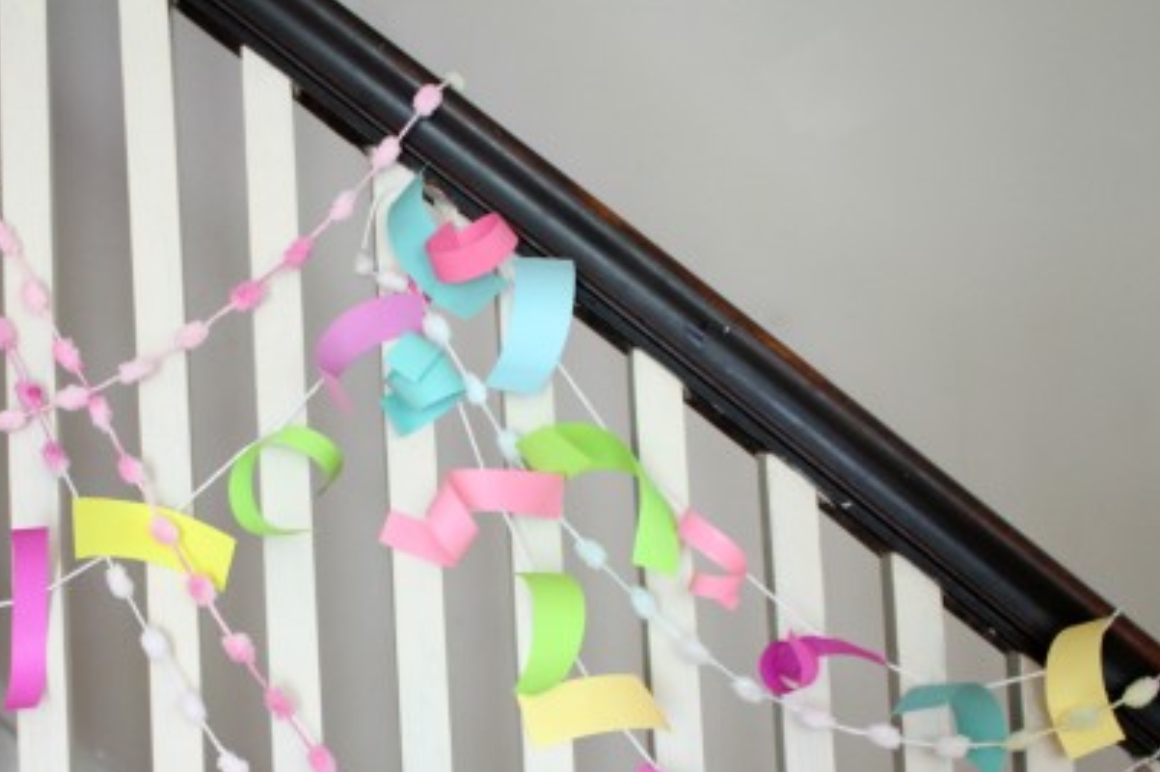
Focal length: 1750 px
The object referred to as the curled paper streamer located at (30, 617) is roughly 4 inches long.
The distance from the camera to the curled paper streamer located at (30, 617) is 42 inches.
